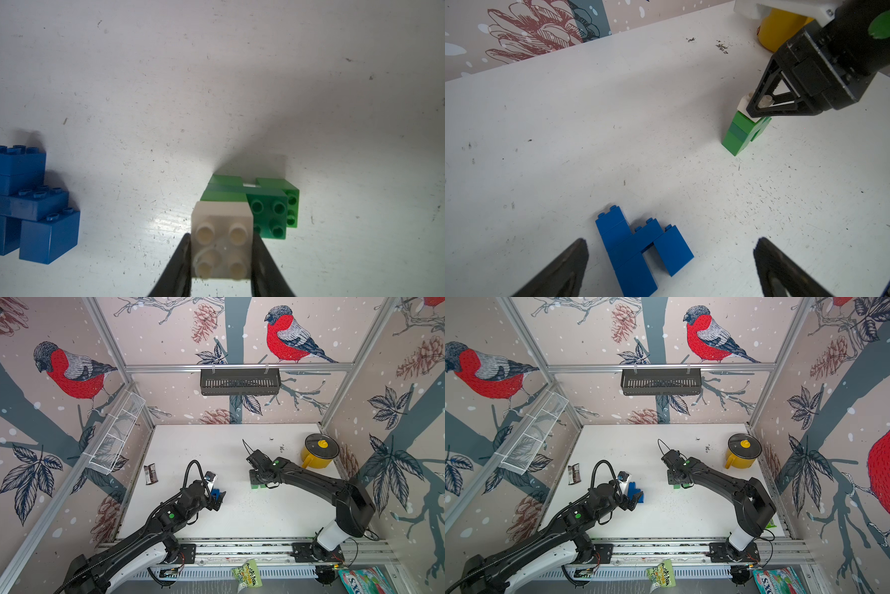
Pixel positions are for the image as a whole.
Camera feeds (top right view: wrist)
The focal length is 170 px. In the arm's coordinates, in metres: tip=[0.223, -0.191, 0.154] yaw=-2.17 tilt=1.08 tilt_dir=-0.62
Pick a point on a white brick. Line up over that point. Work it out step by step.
White brick: at (744, 103)
Where the gripper would land: (667, 260)
Offset right in the picture ≈ 0.102 m
Offset up in the picture ≈ 0.164 m
Picture right, in the arm's axes = (cos(yaw), sin(yaw)) = (cos(-2.17), sin(-2.17)) = (-0.564, -0.826)
Picture up, in the arm's axes = (-sin(yaw), cos(yaw)) = (0.826, -0.564)
Move = offset right × picture right + offset up × picture up = 0.102 × (-0.564, -0.826) + 0.164 × (0.826, -0.564) = (0.078, -0.177) m
Target = tip + move = (0.223, -0.191) + (0.078, -0.177) = (0.301, -0.368) m
Length of the move = √(0.078² + (-0.177)²) = 0.193 m
Lined up to begin with (within 0.02 m)? 0.193 ≥ 0.02, so no
